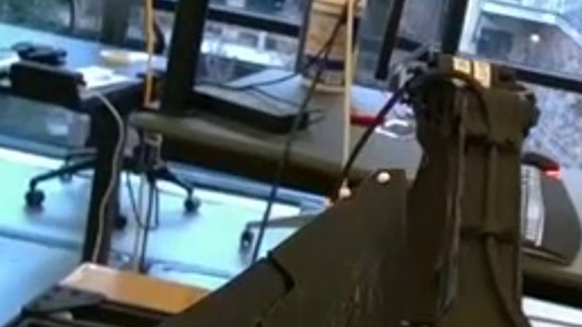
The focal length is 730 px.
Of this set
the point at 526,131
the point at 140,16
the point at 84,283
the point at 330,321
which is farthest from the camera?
the point at 140,16

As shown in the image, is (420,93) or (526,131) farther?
(420,93)

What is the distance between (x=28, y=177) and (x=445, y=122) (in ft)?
11.35

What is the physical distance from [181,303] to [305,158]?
287 mm

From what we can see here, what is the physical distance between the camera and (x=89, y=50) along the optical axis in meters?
2.53

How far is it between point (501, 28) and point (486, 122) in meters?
3.15

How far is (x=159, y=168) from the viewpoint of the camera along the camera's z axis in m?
1.27

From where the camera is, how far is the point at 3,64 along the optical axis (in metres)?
2.11

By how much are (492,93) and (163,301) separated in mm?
559

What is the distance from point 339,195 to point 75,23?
2.81 m

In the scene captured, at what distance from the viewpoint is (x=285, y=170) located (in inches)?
43.74

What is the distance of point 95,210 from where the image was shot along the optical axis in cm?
256.1

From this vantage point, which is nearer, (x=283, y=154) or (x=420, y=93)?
(x=420, y=93)

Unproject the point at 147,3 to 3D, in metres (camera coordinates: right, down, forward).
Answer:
(-0.631, -0.728, 3.422)

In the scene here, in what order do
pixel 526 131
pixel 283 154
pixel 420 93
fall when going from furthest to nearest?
pixel 283 154, pixel 420 93, pixel 526 131

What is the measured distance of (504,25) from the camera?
3414 mm

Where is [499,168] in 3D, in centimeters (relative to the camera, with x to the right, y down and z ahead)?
(12.9, 0.4, 44.4)

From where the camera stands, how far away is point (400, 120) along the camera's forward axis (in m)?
1.34

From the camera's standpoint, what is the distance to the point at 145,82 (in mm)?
2327

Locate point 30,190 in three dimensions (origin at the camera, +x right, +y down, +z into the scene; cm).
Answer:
(-109.7, 10.1, 347.4)

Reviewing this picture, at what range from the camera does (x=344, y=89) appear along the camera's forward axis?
1.48 metres

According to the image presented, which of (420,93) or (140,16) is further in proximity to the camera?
(140,16)

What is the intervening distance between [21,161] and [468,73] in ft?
12.00
